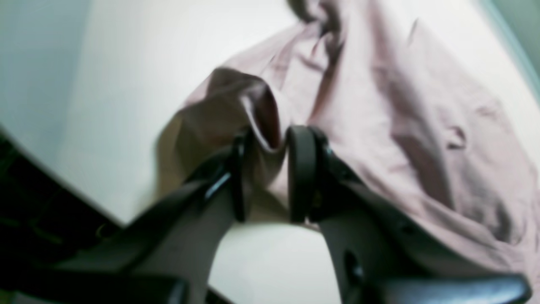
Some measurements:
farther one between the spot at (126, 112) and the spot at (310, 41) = spot at (310, 41)
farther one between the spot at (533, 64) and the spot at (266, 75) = spot at (533, 64)
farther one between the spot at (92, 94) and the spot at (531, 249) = spot at (531, 249)
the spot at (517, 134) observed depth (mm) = 413
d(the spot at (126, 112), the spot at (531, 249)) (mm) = 576
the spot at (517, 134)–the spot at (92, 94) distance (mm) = 634
